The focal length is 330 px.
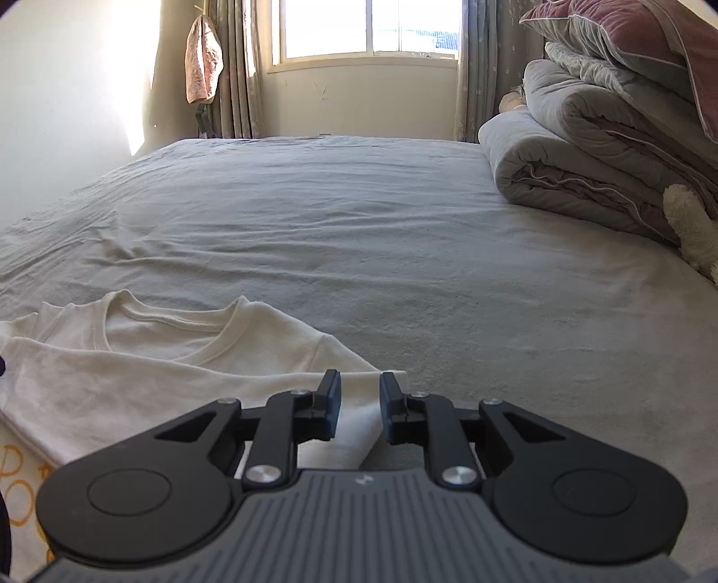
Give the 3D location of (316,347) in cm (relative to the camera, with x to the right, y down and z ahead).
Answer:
(-2.9, 3.1, 21.0)

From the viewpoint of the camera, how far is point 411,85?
1.91 meters

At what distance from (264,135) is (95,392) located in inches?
99.29

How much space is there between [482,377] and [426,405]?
0.405 ft

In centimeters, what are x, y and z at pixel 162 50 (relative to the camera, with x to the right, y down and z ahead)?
(-140.4, -175.1, 153.7)

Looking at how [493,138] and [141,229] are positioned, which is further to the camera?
[493,138]

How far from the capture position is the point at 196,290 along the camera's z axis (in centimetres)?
28.7

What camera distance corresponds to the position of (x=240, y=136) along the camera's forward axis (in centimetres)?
215.1

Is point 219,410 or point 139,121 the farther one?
point 139,121

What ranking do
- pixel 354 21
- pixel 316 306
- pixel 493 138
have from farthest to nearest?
pixel 354 21
pixel 493 138
pixel 316 306

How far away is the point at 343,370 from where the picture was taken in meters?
0.20

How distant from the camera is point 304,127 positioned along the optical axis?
86.33 inches

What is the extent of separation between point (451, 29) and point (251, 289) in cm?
246.5

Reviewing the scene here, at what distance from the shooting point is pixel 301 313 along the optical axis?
0.847 feet

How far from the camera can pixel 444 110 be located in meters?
1.95

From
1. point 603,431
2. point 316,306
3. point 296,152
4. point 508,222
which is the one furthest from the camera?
point 296,152

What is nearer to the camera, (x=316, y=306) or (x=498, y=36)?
(x=316, y=306)

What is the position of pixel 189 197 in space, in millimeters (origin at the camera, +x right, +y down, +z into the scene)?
(-333, -196, 564)

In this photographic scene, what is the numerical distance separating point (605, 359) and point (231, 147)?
51.33 inches

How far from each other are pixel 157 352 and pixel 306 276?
0.15 metres

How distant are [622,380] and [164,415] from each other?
0.31m

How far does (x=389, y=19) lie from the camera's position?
68.82 inches

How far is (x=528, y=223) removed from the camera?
42.1cm
